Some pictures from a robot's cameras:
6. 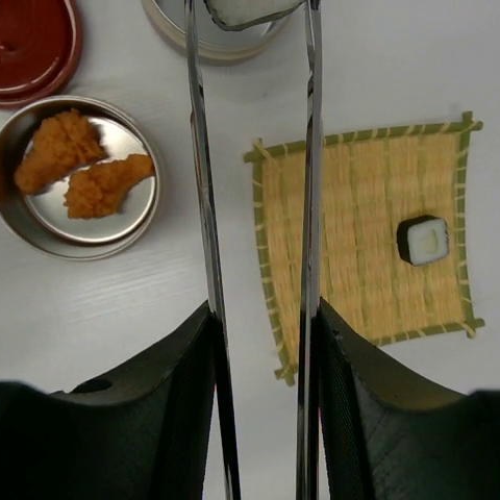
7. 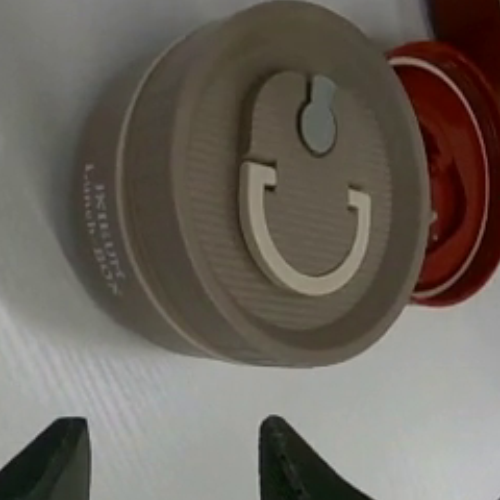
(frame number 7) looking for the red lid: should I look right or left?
right

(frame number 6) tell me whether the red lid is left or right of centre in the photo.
left

